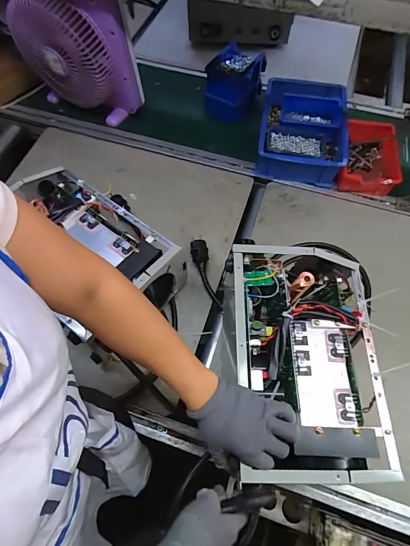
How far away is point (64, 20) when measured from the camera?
714 mm

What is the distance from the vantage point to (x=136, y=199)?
31.55 inches

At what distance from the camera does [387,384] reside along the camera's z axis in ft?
2.014

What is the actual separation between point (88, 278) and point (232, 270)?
0.266m

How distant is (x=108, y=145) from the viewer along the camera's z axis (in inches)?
34.56

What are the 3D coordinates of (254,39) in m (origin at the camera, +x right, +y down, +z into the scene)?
(0.161, -0.758, 1.062)

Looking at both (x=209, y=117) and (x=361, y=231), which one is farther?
(x=209, y=117)

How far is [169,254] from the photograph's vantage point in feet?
1.862

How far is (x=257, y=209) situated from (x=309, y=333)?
373mm

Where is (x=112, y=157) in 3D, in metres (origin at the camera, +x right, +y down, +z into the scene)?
(-0.245, -0.305, 0.857)

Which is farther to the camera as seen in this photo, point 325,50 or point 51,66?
point 325,50

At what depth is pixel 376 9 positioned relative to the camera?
52.7cm

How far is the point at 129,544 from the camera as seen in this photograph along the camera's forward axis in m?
0.601

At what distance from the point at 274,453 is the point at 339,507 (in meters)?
0.234

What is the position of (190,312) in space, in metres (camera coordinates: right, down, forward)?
(-0.031, 0.083, 0.678)

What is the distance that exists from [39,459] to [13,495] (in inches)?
1.03

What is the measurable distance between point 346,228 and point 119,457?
2.190ft

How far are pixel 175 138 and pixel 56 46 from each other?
0.336 m

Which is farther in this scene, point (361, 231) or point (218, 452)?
point (361, 231)

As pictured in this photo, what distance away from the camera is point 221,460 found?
0.429m

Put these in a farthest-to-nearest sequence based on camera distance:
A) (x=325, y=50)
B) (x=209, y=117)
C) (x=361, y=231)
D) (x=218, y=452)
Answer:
(x=325, y=50), (x=209, y=117), (x=361, y=231), (x=218, y=452)

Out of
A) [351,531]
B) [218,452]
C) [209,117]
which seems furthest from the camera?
[209,117]

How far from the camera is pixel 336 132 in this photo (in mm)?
826
